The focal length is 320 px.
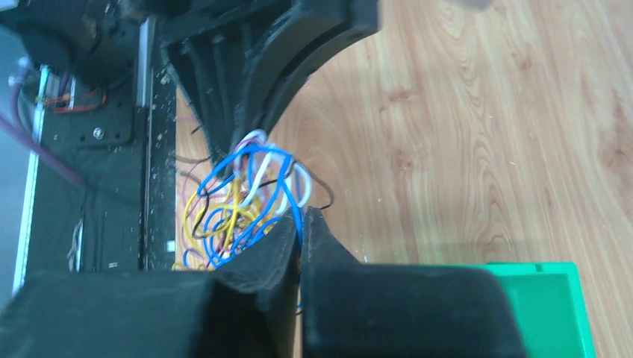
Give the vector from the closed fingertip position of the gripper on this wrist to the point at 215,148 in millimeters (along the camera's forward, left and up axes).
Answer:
(30, 49, 34)

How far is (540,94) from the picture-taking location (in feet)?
1.37

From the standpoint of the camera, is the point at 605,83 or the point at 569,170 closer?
the point at 569,170

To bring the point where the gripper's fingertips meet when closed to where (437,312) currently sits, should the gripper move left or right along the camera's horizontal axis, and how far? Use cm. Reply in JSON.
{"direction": "right", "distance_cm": 1.8}

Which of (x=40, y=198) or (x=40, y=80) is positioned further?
(x=40, y=80)

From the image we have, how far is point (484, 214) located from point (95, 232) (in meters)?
0.45

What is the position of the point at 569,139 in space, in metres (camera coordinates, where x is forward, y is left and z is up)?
(0.403, -0.326, 0.048)

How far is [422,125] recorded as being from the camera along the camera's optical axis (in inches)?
15.81

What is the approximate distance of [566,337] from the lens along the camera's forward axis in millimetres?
283

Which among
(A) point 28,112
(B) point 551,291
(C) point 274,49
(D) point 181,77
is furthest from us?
(A) point 28,112

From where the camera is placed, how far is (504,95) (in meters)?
0.42

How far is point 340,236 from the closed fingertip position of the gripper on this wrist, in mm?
225

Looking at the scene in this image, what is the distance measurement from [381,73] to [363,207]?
0.589 ft

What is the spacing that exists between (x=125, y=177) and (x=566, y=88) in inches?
22.50

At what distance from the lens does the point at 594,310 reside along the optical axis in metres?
0.35

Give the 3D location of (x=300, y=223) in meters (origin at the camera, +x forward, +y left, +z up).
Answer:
(0.119, 0.005, -0.017)

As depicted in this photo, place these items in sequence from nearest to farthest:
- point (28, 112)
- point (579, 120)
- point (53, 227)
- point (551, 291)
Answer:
point (551, 291), point (53, 227), point (28, 112), point (579, 120)

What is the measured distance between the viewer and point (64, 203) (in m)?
0.36

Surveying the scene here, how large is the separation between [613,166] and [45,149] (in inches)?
27.14

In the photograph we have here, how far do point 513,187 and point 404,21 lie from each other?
26.2 centimetres

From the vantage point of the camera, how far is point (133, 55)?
0.41m

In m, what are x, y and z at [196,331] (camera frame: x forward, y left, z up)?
(0.032, 0.012, -0.016)

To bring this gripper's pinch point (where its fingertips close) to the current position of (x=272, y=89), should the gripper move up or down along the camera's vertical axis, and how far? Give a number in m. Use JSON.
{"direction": "up", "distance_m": 0.059}

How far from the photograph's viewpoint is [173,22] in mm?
149

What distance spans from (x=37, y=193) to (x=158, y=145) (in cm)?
14.0

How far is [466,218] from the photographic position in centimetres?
37.5

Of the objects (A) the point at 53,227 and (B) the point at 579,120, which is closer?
(A) the point at 53,227
